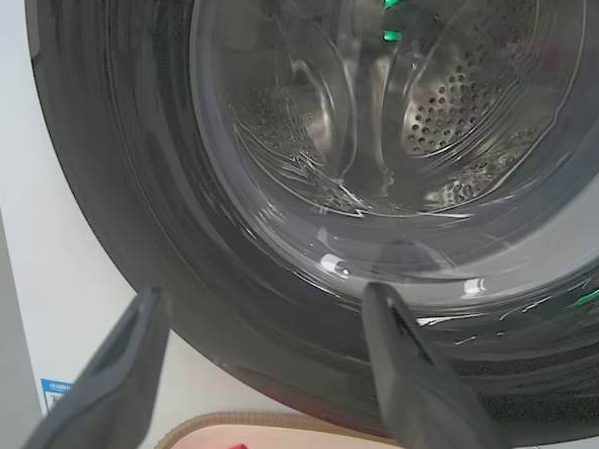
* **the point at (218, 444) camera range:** 47.3 cm.
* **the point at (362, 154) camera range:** 38.3 cm.
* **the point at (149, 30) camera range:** 28.8 cm.
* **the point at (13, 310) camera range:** 71.1 cm.
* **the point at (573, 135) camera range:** 36.0 cm.
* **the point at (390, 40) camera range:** 33.9 cm.
